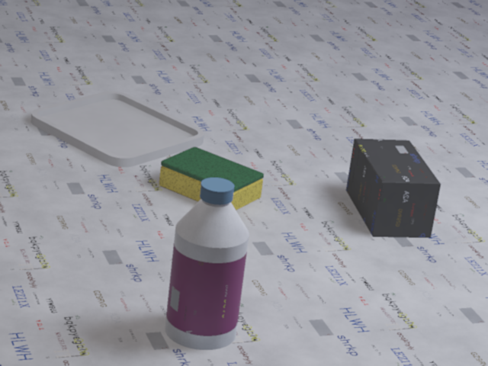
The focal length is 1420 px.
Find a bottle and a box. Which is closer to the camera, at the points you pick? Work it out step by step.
Bottle: at (207, 271), depth: about 127.1 cm
Box: at (393, 188), depth: about 154.1 cm
Compare the depths: 127.1 < 154.1
Closer: bottle
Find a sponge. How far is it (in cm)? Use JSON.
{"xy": [207, 165], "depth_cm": 161.1}
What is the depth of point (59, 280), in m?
1.39
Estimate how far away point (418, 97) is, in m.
1.99
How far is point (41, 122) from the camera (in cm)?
172.6
